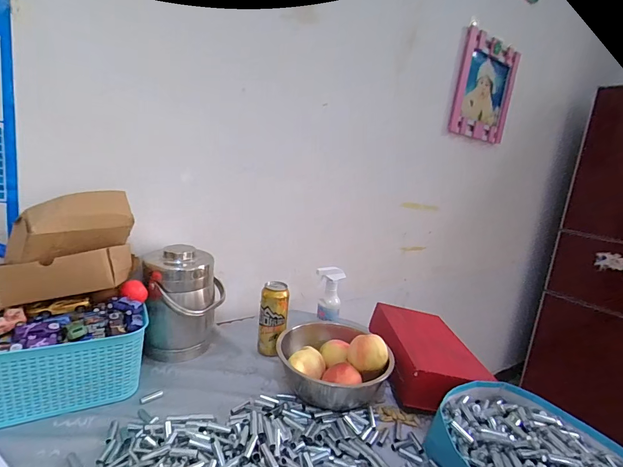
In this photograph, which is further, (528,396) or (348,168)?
(348,168)

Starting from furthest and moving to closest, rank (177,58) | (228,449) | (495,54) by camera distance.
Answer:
(495,54) → (177,58) → (228,449)

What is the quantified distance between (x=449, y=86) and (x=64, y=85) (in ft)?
3.731

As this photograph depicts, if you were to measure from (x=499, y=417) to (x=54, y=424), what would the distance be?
0.733m

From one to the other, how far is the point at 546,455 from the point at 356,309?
2.879ft

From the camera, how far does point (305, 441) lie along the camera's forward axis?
590 millimetres

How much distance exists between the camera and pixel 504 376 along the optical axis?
2.446 meters

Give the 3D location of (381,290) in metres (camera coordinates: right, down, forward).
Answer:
(0.269, 0.219, 1.363)

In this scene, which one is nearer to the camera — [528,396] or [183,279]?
[528,396]

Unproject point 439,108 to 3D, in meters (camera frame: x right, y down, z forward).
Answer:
(0.461, -0.449, 1.278)

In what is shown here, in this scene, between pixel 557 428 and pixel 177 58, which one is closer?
pixel 557 428

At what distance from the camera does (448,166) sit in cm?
141.7

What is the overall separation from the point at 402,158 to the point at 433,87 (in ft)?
0.856

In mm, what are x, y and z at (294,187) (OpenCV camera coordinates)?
(-53, -144, 1106)

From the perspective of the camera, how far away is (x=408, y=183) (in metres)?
1.343

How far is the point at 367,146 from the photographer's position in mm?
1266

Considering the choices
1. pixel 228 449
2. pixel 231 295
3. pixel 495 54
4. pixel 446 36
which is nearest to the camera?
pixel 228 449

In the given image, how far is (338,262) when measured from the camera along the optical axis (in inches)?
49.28

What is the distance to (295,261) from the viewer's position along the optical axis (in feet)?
3.729

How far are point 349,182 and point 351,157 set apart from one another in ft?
0.289

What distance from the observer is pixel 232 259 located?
0.980m

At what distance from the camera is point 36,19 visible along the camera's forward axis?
637 mm

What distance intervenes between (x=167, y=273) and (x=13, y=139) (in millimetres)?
370
